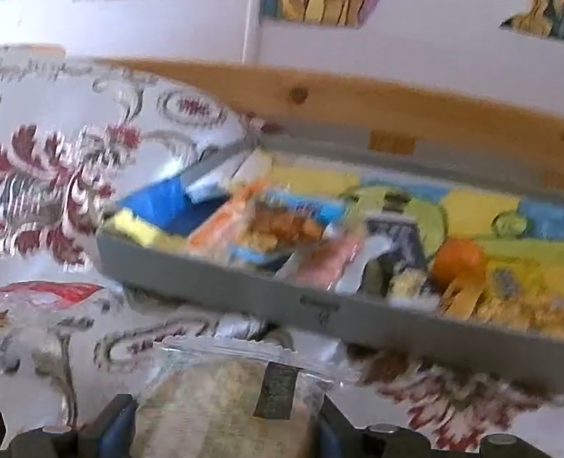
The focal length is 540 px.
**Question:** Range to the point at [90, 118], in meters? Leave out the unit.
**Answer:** 0.484

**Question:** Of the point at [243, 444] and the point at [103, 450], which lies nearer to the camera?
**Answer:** point at [103, 450]

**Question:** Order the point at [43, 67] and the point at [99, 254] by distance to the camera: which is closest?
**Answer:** point at [99, 254]

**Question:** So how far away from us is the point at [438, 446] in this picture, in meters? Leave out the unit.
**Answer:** 0.244

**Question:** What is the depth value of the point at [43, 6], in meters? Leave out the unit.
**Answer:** 0.772

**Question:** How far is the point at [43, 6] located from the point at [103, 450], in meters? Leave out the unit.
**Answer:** 0.866

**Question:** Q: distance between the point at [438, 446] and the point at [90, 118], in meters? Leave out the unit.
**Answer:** 0.409

